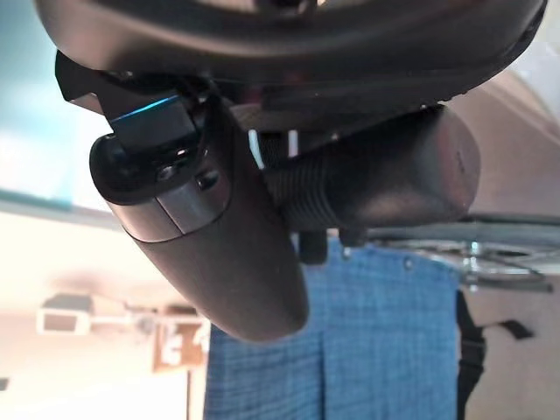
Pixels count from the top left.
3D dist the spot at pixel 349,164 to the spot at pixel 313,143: 0.030 m
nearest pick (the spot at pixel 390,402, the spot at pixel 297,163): the spot at pixel 297,163
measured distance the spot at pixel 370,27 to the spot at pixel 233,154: 0.034 m
